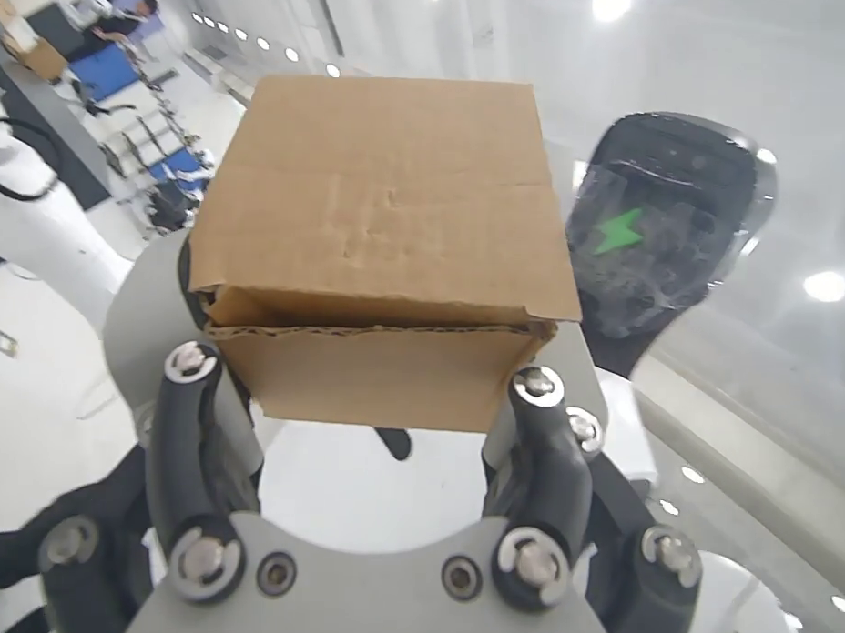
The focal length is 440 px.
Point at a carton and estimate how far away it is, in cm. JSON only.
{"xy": [382, 216], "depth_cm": 9.2}
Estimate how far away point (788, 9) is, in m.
3.181
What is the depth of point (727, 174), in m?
0.349
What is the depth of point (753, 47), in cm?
351.5
